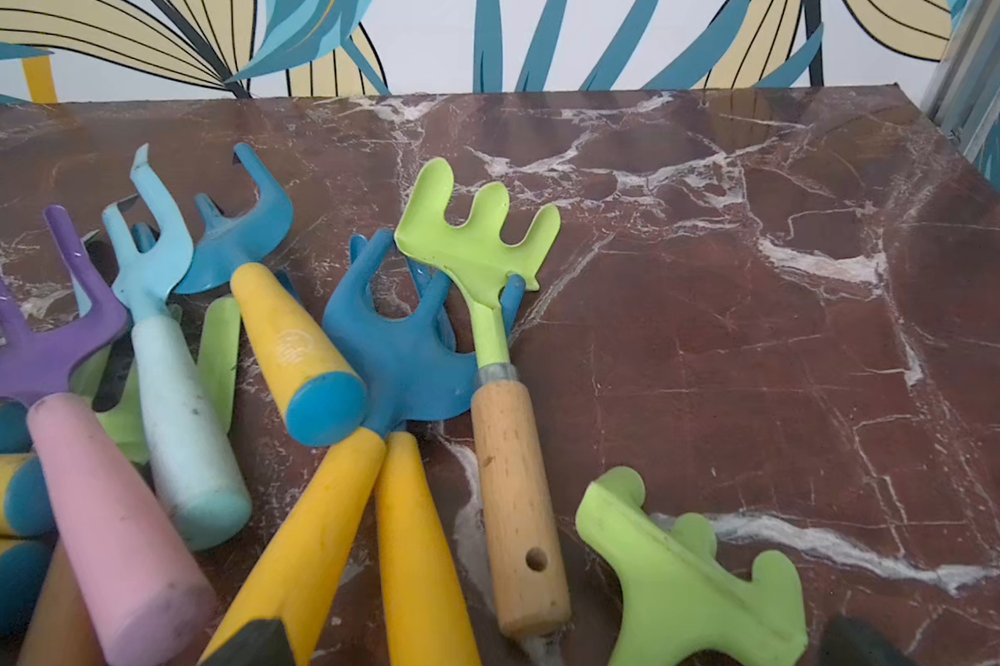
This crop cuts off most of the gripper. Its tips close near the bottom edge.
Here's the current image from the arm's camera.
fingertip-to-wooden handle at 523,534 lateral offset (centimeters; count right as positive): -1
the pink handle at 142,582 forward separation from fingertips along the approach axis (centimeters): 4
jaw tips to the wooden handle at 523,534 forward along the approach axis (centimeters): 7
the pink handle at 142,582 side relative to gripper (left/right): left
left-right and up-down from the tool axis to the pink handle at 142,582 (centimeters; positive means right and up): -11, -4
